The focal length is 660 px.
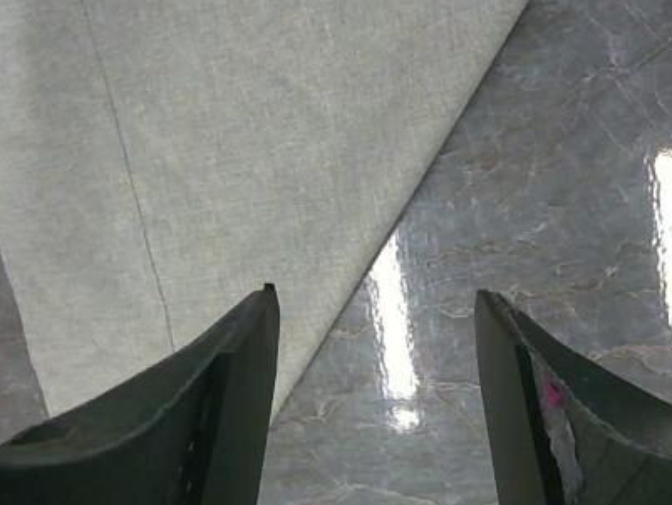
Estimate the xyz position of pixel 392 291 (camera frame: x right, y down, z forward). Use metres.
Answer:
(0.030, 0.020, 0.346)

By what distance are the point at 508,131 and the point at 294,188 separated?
118mm

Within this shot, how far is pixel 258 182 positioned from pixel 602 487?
31.0 cm

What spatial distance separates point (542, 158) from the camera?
30.1cm

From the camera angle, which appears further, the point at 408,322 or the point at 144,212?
the point at 144,212

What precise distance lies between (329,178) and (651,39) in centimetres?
16.8

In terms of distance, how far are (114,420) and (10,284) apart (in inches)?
16.29

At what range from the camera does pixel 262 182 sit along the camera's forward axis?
360 millimetres

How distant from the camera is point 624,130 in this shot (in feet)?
0.93

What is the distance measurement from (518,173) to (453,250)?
51mm

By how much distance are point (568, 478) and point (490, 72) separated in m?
0.25

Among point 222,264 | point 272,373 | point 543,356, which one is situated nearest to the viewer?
point 543,356

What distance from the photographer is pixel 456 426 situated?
1.150 feet

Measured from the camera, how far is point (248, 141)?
35.8cm

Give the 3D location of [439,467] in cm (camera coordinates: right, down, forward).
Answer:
(5.7, 11.6, 36.0)

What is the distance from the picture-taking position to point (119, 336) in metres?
0.42

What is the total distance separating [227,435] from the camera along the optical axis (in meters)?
0.10

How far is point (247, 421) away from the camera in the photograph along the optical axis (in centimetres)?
11.8

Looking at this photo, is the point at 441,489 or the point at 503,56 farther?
the point at 441,489

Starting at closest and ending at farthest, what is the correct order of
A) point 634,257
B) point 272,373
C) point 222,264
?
1. point 272,373
2. point 634,257
3. point 222,264

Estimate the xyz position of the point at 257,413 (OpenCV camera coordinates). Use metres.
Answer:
(-0.015, 0.030, 0.127)

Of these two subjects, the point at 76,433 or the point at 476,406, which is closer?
the point at 76,433

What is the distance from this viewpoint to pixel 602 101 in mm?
285
